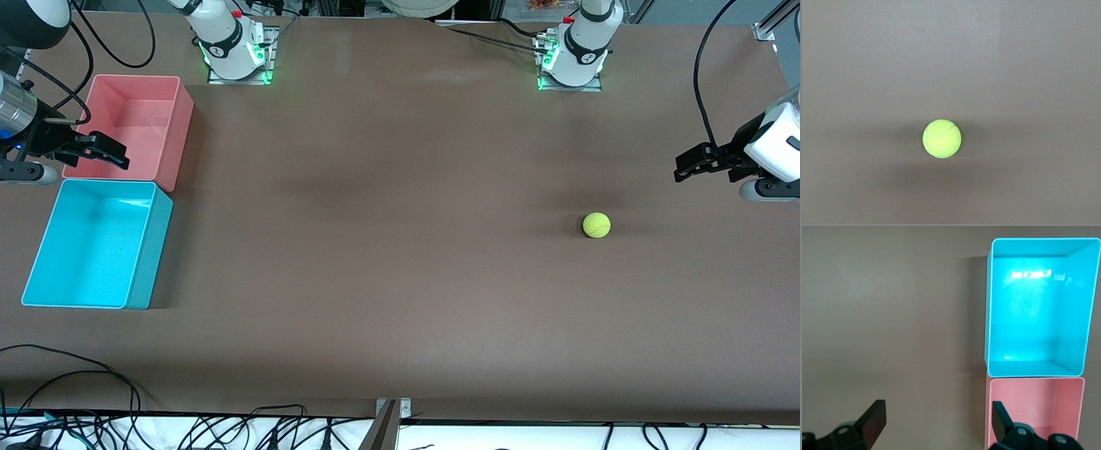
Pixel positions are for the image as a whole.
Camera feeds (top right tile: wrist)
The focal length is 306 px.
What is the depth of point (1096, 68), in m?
0.516
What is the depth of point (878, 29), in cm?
51.3
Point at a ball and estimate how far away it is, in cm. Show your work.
Location: (943, 138)
Endpoints: (922, 139), (962, 139)
Apparent size = 962 - 922 = 40 px
Real size: about 6.4 cm
Depth = focal length * real size / apparent size = 306 * 6.4 / 40 = 49.0 cm
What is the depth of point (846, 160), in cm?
55.7
